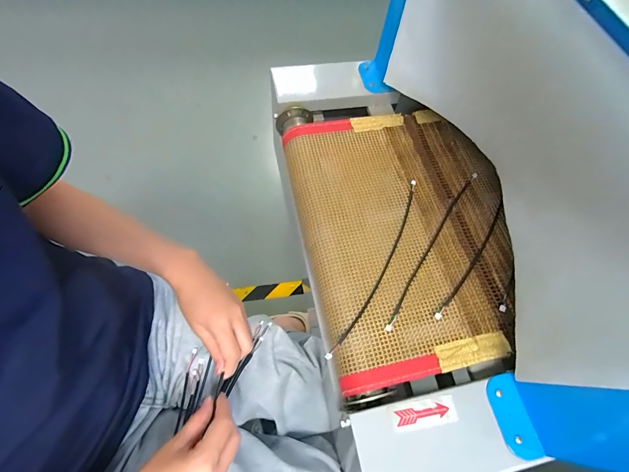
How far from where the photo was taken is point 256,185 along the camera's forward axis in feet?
7.289

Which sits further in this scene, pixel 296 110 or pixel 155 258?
pixel 296 110

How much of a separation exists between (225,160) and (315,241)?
6.317 feet

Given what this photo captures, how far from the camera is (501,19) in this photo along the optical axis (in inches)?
11.66

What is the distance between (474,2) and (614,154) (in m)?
0.210

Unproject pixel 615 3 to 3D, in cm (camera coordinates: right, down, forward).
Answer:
(19.0, -14.7, 20.4)

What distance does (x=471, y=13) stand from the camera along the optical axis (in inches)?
13.34

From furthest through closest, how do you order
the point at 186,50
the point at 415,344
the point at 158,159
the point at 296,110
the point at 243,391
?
1. the point at 158,159
2. the point at 186,50
3. the point at 296,110
4. the point at 243,391
5. the point at 415,344

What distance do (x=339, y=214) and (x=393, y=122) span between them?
20.1cm

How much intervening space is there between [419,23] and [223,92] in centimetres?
186.9

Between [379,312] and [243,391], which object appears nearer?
[379,312]

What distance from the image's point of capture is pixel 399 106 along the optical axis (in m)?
0.582

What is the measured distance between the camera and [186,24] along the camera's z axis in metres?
1.871

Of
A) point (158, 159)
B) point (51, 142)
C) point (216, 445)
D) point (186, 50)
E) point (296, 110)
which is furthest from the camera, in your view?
point (158, 159)

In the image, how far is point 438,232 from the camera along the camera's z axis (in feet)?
1.477

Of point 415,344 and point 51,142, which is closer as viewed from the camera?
point 51,142

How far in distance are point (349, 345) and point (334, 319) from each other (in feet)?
0.118

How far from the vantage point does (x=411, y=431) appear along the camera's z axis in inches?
12.98

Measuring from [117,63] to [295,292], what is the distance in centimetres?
184.9

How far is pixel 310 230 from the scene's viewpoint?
452 millimetres

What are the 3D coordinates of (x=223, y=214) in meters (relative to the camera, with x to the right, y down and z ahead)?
(-0.629, -0.147, 2.229)

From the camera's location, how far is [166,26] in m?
1.862

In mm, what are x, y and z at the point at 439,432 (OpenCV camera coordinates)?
(128, 201, 331)
